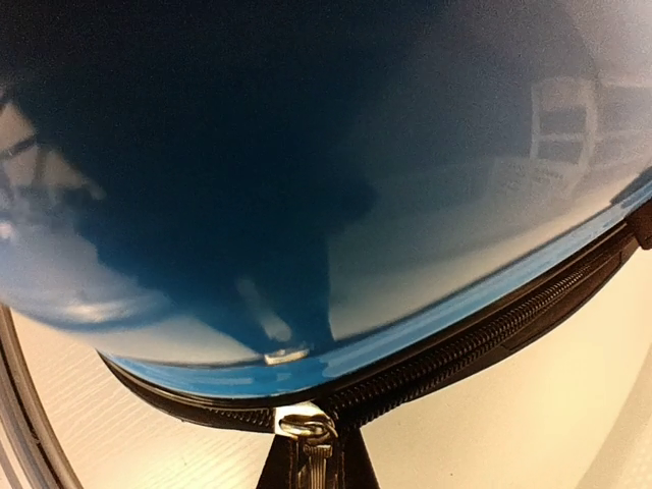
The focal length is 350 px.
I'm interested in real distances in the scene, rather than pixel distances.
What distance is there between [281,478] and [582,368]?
0.876 feet

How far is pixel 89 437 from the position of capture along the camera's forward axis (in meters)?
0.17

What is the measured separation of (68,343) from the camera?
18.8 centimetres

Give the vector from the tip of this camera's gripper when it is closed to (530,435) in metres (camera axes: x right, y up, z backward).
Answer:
(0.149, -0.081, -0.096)

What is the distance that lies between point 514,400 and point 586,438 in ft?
0.28

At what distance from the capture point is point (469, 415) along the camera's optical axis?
195 millimetres

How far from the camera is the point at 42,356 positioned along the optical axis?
18.1 centimetres

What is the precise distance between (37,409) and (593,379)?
0.42 metres

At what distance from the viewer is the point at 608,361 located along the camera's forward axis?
21.4 cm

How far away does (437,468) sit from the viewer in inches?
7.09

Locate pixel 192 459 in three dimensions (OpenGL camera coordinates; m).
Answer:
(-0.075, -0.127, -0.171)

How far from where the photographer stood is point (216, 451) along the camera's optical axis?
0.573 feet

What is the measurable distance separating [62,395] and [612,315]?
1.430 ft

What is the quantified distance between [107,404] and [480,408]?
24.0cm

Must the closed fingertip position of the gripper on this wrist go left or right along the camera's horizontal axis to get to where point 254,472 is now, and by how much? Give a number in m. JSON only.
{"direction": "left", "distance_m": 0.037}

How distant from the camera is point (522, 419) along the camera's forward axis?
0.20m

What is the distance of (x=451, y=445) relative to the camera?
0.19 m

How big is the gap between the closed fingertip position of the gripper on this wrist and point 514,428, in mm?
183

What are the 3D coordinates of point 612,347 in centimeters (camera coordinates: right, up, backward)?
(25.4, -8.9, -21.9)

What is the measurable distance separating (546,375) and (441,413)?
0.299 feet

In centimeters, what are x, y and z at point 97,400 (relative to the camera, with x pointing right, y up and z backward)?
(-14.0, -9.9, -17.6)
